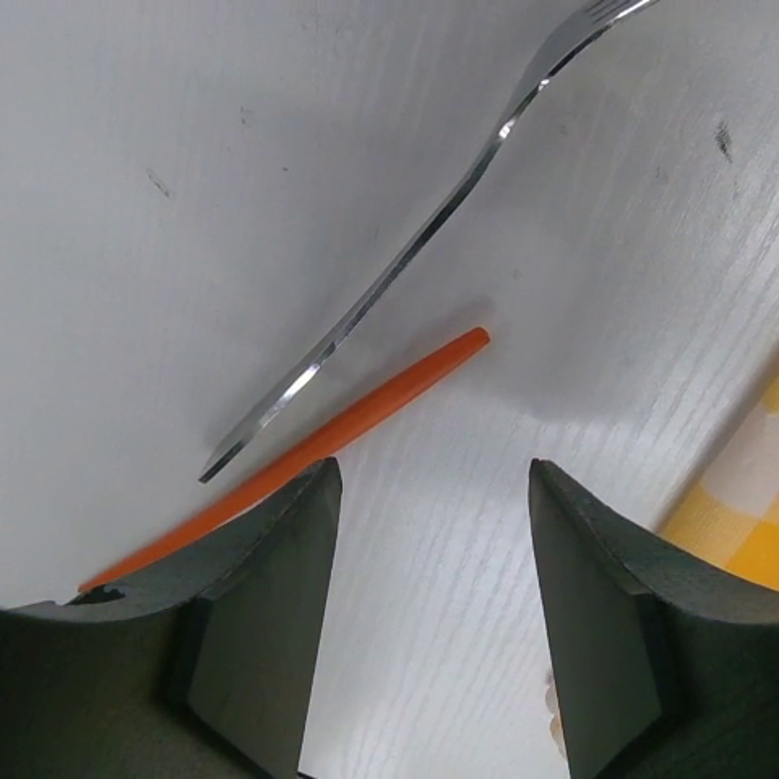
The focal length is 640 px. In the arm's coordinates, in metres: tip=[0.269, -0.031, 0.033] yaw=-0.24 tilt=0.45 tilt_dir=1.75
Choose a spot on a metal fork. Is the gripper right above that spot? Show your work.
Metal fork: pixel (544, 72)
Where the gripper would land: (448, 427)
Gap right in the image ≈ 0.020 m
Gap up in the image ≈ 0.084 m
Image right, in the arm's axes = (cos(yaw), sin(yaw)) = (cos(-0.24), sin(-0.24)) = (0.971, -0.238)
Image up, in the arm's axes = (-sin(yaw), cos(yaw)) = (0.238, 0.971)
Move = gap right × image right + gap up × image up = 0.020 × (0.971, -0.238) + 0.084 × (0.238, 0.971) = (0.039, 0.077) m
Target = tip + move = (0.269, -0.031) + (0.039, 0.077) = (0.308, 0.046) m
Length of the move = √(0.039² + 0.077²) = 0.086 m
Lined up (within 0.02 m)? 0.086 ≥ 0.02, so no
